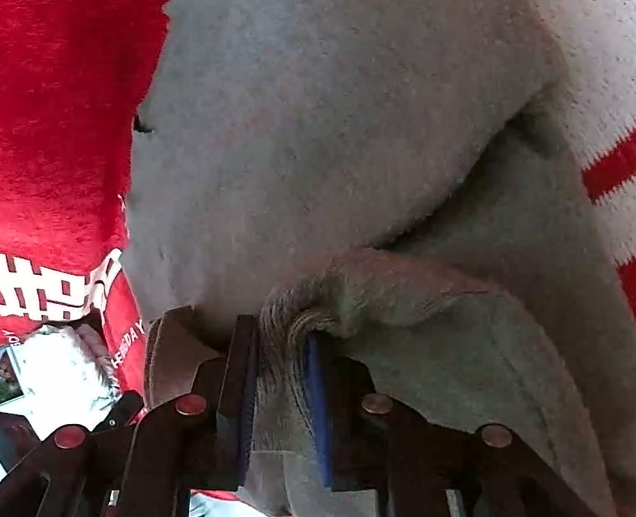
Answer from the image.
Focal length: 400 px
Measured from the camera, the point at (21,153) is 29.2 cm away.
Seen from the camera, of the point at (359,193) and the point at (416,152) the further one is the point at (359,193).
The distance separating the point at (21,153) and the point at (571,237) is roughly 41.3 cm.
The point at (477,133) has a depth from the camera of 11.5 cm.
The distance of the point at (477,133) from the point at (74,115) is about 32.4 cm.
